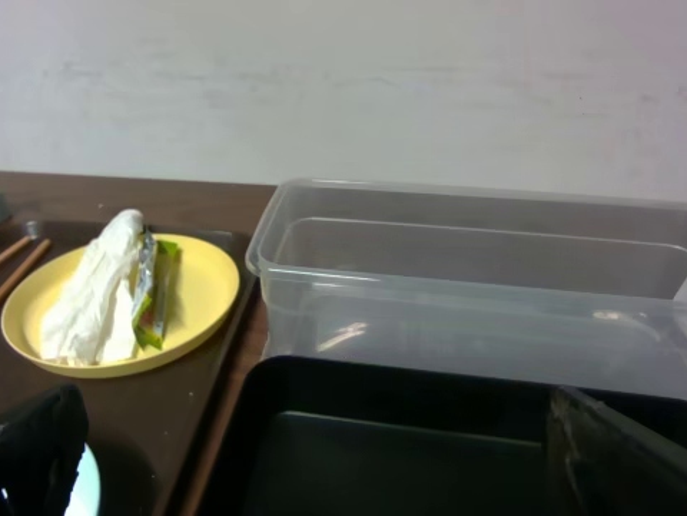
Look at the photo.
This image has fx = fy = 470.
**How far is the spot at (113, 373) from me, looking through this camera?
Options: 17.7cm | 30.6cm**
30.6cm

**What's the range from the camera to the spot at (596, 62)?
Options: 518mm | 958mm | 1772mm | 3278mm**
518mm

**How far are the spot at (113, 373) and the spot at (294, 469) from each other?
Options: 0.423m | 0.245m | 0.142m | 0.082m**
0.142m

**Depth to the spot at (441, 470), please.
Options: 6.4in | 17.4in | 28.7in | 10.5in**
10.5in

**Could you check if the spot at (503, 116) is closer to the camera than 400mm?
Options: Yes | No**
No

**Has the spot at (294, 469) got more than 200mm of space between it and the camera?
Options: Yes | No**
Yes

